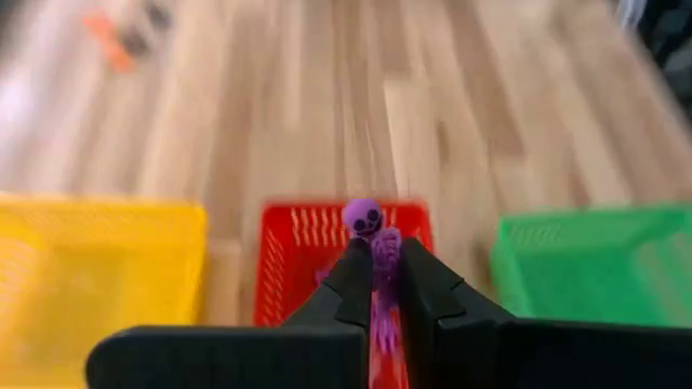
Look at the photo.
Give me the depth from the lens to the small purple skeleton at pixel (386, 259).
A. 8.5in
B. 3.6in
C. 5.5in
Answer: B. 3.6in
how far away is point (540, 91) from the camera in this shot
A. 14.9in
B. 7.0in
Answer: A. 14.9in
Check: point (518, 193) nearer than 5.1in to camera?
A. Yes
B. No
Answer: B. No
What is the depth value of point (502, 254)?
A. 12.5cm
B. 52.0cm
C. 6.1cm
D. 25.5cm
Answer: D. 25.5cm
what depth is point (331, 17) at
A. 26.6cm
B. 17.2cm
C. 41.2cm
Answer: C. 41.2cm
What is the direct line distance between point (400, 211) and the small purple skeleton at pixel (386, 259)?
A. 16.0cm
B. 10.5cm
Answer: A. 16.0cm
